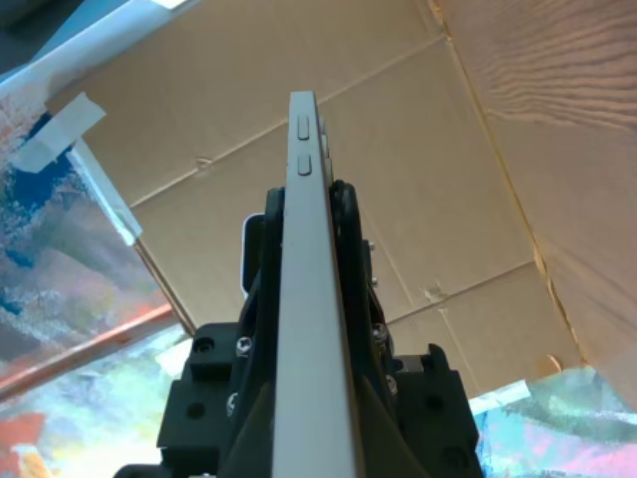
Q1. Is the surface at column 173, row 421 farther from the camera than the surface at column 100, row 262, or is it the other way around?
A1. surface at column 100, row 262

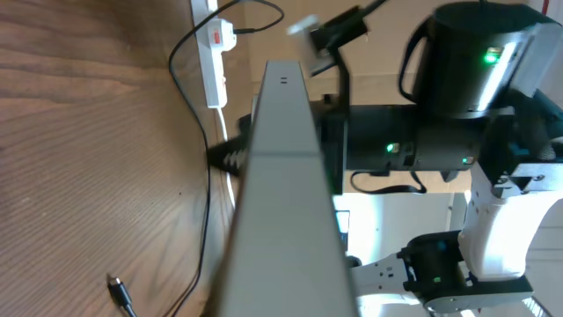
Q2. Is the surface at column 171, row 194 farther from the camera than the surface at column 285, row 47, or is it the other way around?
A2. surface at column 285, row 47

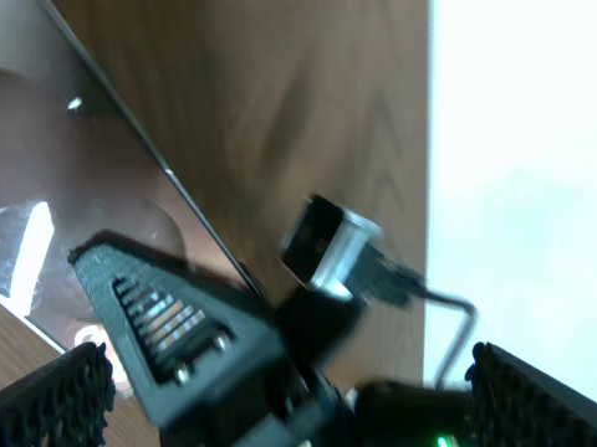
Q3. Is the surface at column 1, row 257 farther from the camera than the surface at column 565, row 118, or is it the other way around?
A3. surface at column 565, row 118

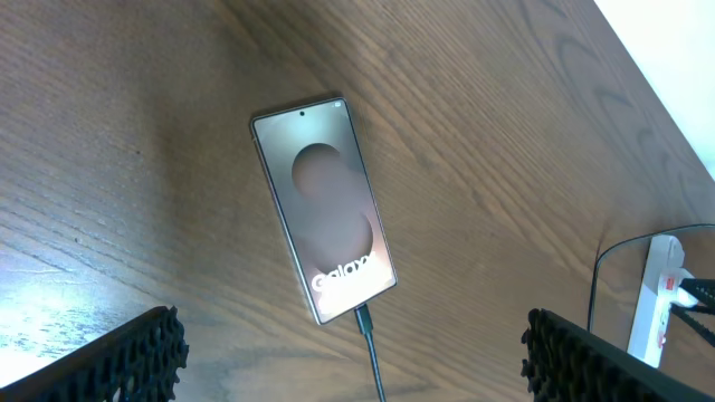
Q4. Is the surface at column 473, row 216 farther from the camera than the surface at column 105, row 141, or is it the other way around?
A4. surface at column 473, row 216

